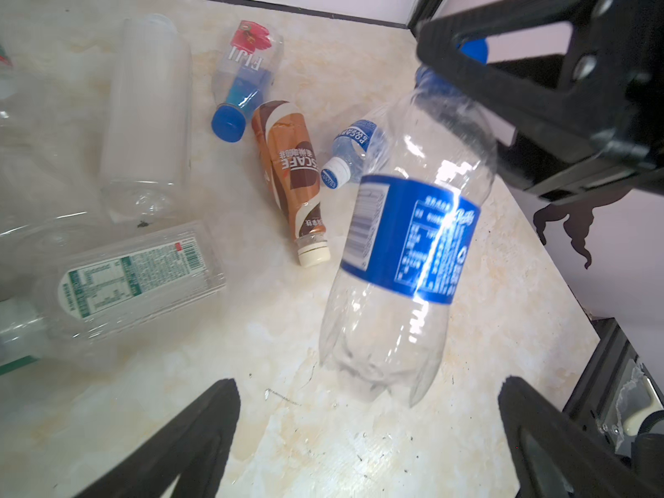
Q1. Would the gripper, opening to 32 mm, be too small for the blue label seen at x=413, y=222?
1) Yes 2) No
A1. 1

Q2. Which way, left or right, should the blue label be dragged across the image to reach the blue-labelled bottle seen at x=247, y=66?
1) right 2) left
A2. 2

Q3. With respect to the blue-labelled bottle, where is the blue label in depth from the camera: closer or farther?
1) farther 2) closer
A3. 2

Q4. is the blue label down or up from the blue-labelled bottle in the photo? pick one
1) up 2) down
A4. 2

